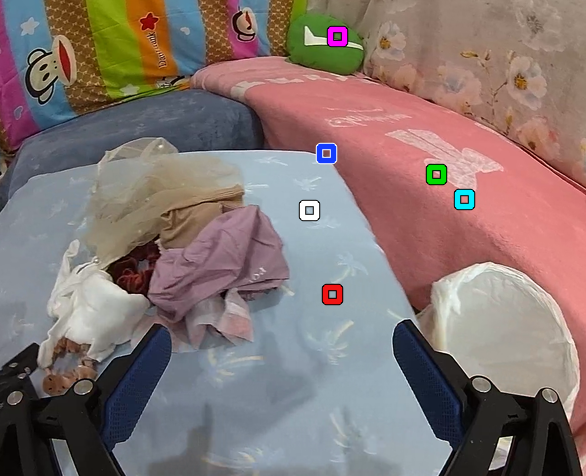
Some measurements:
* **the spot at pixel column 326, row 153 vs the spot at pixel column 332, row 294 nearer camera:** The spot at pixel column 332, row 294
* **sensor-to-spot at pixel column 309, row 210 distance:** 380 millimetres
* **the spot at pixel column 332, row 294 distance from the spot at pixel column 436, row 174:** 290 millimetres
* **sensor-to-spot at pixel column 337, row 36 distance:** 1014 millimetres
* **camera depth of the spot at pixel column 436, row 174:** 418 millimetres
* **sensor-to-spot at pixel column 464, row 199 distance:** 380 millimetres
